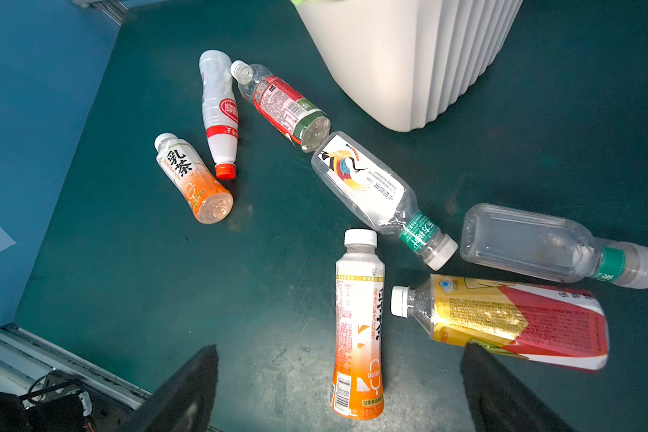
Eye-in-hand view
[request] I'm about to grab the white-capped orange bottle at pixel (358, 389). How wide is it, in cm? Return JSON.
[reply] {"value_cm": 5.0}
